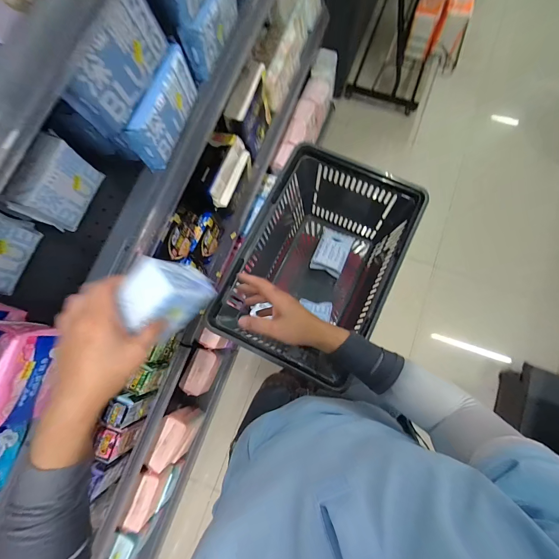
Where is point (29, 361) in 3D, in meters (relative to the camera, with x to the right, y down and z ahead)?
(-0.321, 0.106, 0.379)

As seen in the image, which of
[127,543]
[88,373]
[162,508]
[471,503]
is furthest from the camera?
[162,508]

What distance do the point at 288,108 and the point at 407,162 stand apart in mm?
798

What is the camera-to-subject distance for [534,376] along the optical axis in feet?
2.97

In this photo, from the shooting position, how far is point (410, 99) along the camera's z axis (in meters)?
1.42

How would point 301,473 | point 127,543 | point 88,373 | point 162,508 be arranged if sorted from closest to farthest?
point 301,473 → point 88,373 → point 127,543 → point 162,508

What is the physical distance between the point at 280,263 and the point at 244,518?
652 millimetres

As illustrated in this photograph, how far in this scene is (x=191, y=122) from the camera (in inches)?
20.07

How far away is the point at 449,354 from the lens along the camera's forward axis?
114.7cm

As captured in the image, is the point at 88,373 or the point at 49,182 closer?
the point at 88,373

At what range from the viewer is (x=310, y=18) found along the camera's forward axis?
0.90m

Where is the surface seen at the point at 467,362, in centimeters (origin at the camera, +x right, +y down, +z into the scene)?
(77.1, 34.0, 109.7)

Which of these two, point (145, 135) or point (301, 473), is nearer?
point (301, 473)

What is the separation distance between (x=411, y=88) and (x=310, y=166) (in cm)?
117.3

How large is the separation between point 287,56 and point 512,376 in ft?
4.27

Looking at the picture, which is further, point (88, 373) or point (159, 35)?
point (159, 35)

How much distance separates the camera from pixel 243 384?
125.0 cm

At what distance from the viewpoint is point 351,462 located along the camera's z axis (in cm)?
23.1

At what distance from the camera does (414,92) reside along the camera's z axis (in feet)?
4.60

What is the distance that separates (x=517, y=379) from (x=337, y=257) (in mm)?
839

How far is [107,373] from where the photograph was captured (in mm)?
264

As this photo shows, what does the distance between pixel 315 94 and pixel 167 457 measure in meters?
1.34

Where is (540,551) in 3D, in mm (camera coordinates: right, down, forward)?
(147, 153, 146)
